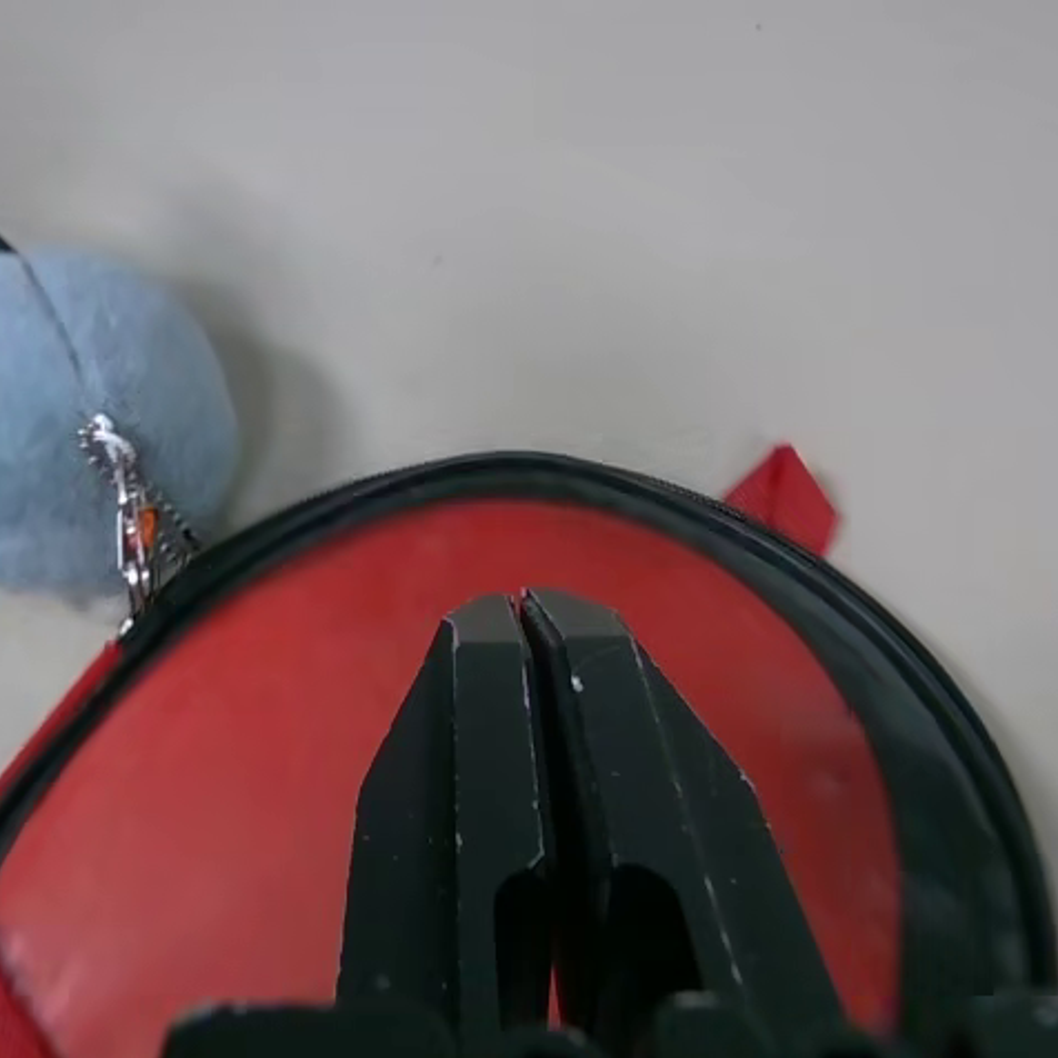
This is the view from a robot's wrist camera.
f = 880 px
1. Sweeping your eyes across from the left edge, would the red fabric located at [776, 494] be seen after or before the midpoint?
after
2. Would you advise leaving a bigger empty area for the red fabric located at [776, 494] than for the small grey-blue plush toy located at [21, 345] on a desk?
no
3. Panning which way, left or right, would carry the small grey-blue plush toy located at [21, 345] out of view before it ever reaches the centre?
right
